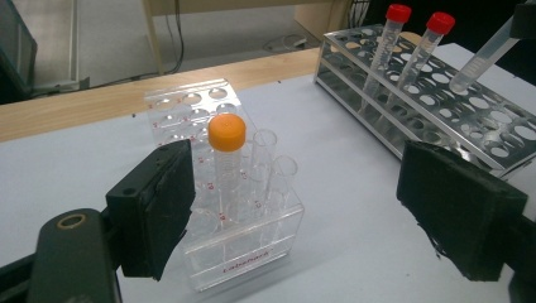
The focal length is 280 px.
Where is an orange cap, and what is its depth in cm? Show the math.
Position in the image: (225, 124)
Edge pixels: (209, 132), (244, 132)
Size in the image = 244 − 209 = 35 px
Real size ≈ 1.9 cm
Depth = focal length × real size ÷ size in the image = 280 × 1.9 ÷ 35 = 15.2 cm
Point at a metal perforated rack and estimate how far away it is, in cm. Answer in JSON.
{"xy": [472, 123], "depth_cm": 24.9}
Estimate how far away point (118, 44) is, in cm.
178.9
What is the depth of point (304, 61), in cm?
48.5
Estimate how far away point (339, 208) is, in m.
0.26
